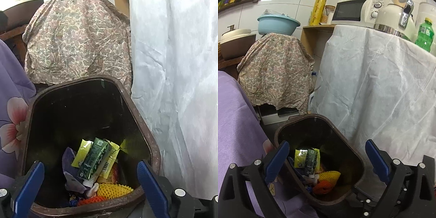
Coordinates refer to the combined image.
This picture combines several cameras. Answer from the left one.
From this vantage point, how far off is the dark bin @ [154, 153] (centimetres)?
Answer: 19.2cm or so.
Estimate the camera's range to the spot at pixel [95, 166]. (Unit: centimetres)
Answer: The depth is 37.8cm.
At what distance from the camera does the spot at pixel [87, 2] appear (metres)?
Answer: Estimated at 0.586m.
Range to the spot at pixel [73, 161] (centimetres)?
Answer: Roughly 42.1cm.
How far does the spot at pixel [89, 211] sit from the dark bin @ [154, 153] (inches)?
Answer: Straight line: 4.4in.
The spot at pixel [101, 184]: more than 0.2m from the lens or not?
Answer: yes
